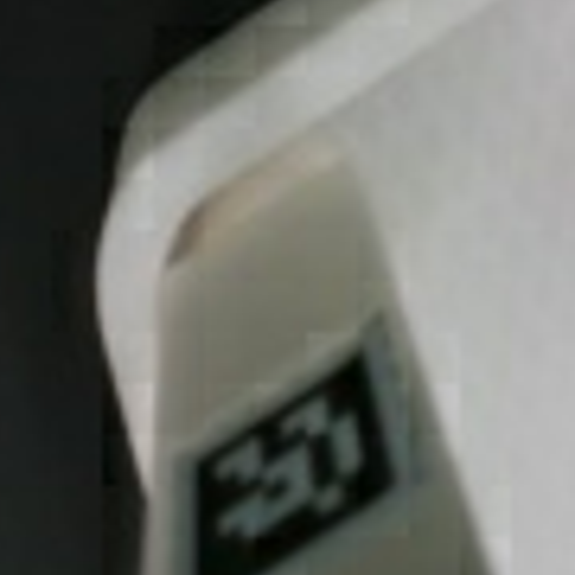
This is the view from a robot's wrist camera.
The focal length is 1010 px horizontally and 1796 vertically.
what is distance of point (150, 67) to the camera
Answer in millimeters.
178 mm
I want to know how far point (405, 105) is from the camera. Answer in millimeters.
180 mm
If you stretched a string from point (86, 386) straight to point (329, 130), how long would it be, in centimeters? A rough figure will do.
5 cm
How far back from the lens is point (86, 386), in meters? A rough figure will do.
0.19 m
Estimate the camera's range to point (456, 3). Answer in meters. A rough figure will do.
0.15 m
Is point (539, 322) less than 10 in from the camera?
yes
